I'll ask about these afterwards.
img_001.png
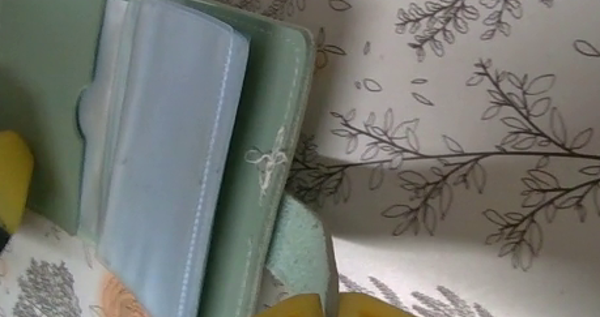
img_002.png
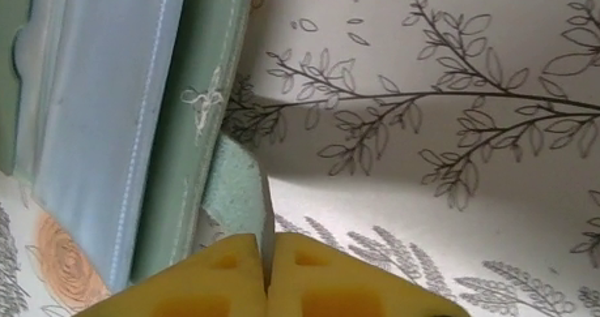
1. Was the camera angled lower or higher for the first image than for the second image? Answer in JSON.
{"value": "higher"}
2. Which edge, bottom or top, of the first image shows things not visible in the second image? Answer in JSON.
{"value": "top"}
